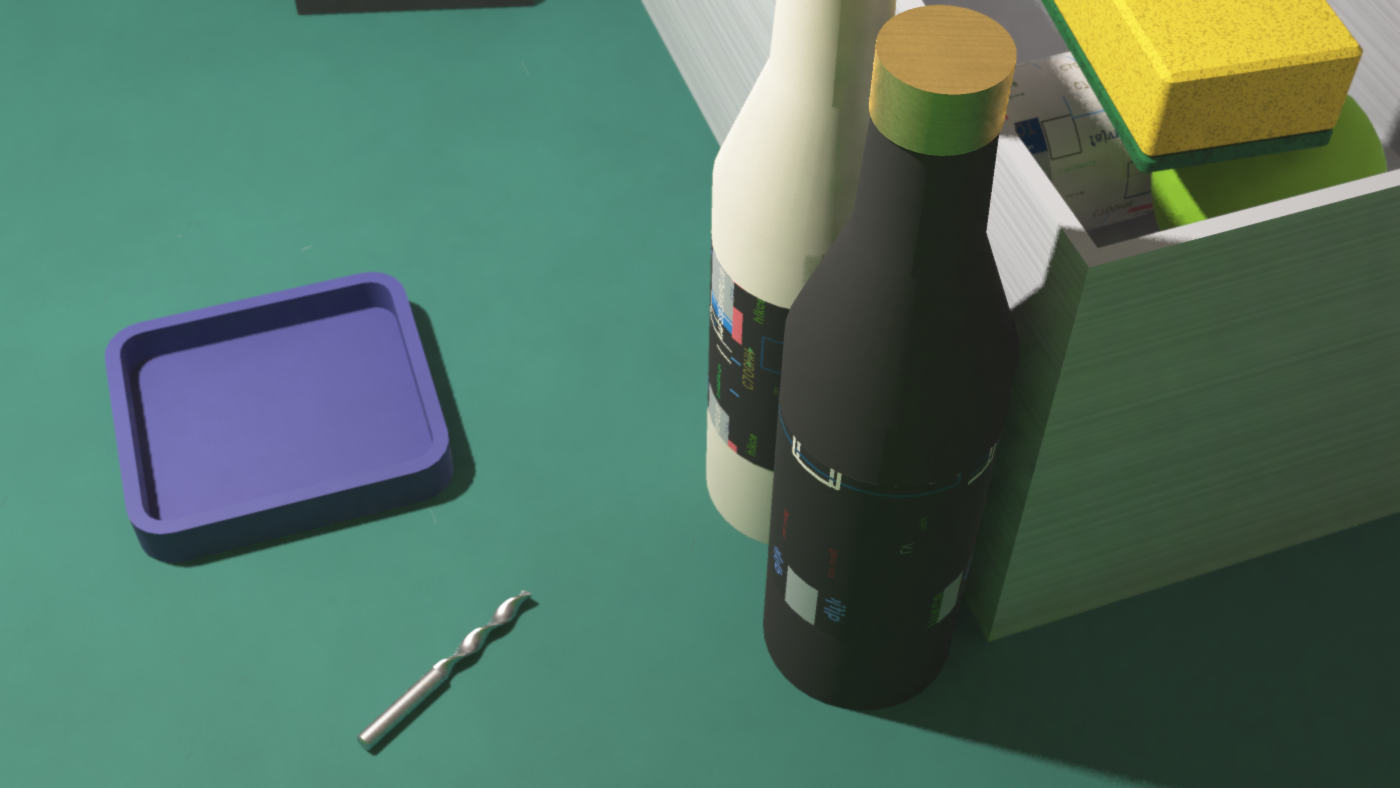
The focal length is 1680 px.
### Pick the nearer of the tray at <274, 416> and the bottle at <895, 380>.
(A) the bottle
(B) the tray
A

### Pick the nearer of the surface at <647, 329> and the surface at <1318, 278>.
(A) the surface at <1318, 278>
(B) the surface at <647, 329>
A

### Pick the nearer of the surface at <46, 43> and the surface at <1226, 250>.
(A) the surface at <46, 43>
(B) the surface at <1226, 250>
B

